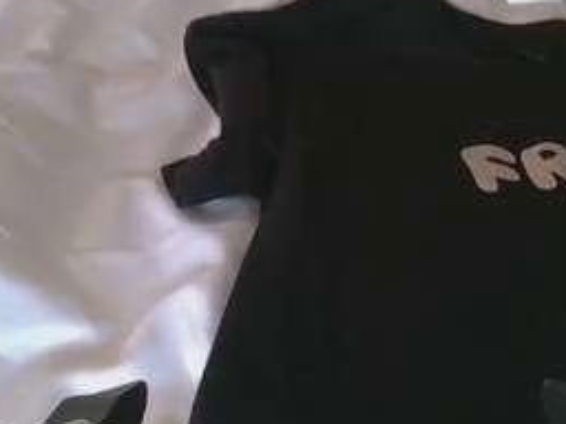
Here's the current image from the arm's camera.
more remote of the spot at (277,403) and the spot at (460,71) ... the spot at (460,71)
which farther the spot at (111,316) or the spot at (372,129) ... the spot at (372,129)
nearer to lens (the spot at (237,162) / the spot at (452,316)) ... the spot at (452,316)
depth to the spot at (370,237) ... 43.1cm
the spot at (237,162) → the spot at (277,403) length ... 17.2cm
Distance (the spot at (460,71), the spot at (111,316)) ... 31.3cm
